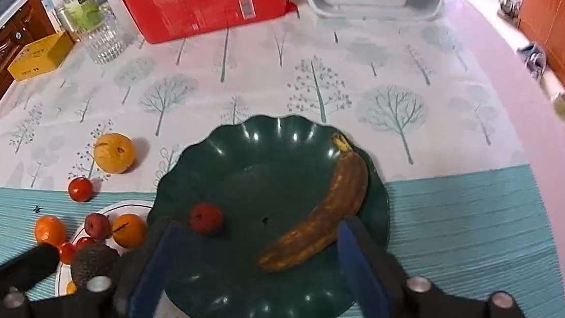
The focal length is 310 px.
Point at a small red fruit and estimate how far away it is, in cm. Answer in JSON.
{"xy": [206, 218], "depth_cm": 29.0}
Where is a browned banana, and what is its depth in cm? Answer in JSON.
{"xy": [323, 213], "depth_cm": 26.7}
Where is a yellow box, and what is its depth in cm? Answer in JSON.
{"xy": [41, 56], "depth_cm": 58.1}
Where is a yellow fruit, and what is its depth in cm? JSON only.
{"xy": [114, 152], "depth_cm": 35.4}
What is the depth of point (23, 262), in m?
0.108
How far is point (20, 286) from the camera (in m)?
0.100
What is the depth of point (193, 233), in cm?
30.7
